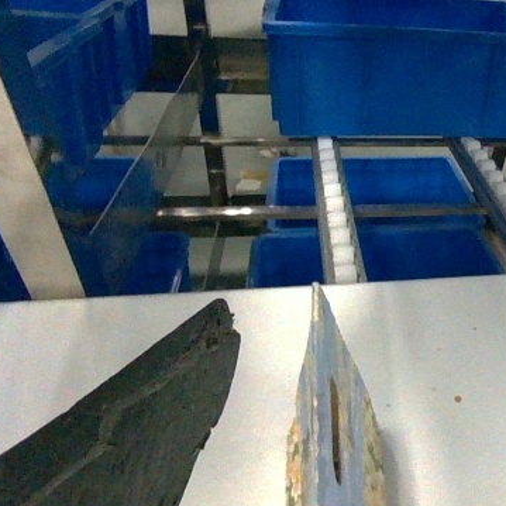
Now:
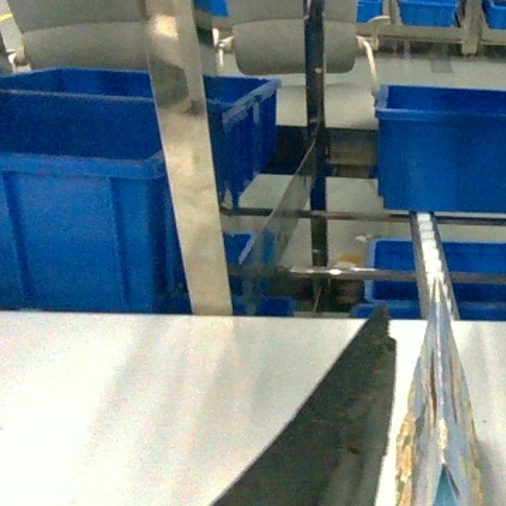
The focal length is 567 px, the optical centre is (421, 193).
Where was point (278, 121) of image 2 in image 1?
[152, 30]
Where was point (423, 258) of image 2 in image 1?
[324, 194]
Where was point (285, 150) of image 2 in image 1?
[165, 62]
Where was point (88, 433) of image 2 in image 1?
out of view
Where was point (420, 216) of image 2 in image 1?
[321, 142]
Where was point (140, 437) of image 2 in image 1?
out of view
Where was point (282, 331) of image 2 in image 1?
[148, 313]
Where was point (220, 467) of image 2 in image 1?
hidden
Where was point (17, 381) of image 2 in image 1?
out of view
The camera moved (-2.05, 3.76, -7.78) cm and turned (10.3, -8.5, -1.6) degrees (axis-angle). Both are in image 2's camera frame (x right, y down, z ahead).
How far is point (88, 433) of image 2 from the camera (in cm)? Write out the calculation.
Match in image 1: out of view, so can't triangulate
Estimated depth: about 40.8 cm
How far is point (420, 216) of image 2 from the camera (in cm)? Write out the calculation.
Match in image 1: (321, 142)
Lens distortion: small
Corrected for the turn = (321, 142) rotated by (-10.3, 8.5, 1.6) degrees = (406, 243)
Shift in y = 243 - 216 = 27 px
Pixels from centre = 243 - 193 = 50 px
Depth = (focal length * move down - pixels from centre * move ahead) / shift = (567 * 3.76 - 50 * (-7.78)) / 27 = (2131.92 - (-389)) / 27 = 2520.92 / 27 = 93.4 cm
